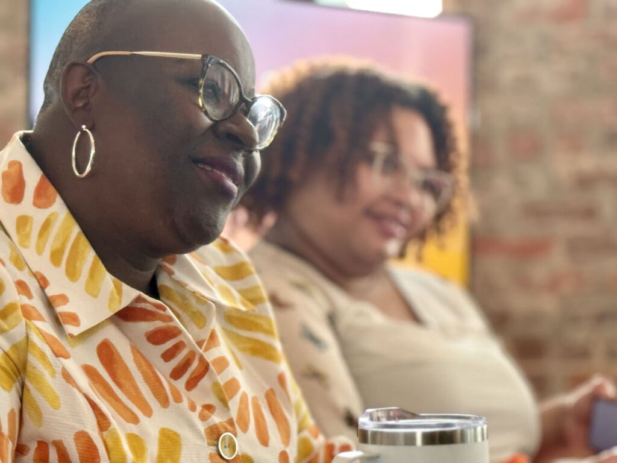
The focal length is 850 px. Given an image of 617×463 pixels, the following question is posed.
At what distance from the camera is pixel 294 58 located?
223 cm

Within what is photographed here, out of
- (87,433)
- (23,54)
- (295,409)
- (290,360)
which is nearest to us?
(87,433)

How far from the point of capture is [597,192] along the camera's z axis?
2.68 meters

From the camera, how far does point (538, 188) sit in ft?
8.79

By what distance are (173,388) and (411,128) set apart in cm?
144

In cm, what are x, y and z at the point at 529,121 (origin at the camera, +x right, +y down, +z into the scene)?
(70, -35, 269)

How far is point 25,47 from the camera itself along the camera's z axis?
194 cm

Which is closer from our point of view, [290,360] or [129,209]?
[129,209]

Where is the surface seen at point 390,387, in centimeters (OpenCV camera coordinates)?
(16, 31, 170)

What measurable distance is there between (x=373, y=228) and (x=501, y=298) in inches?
35.0

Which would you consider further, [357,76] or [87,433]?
[357,76]

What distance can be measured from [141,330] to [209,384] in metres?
0.09

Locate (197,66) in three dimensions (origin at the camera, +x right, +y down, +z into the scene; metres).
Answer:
(-0.10, -0.15, 0.78)

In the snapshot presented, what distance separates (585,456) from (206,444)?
4.22 feet

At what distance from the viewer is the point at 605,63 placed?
270cm

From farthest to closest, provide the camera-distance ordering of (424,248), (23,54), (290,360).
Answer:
1. (424,248)
2. (23,54)
3. (290,360)

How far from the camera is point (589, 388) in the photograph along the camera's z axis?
1876 mm

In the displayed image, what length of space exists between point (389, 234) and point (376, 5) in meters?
0.95

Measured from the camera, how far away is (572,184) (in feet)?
8.79

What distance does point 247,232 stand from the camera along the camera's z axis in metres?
1.94

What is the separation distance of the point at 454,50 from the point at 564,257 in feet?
2.40

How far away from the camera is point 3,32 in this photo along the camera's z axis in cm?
201
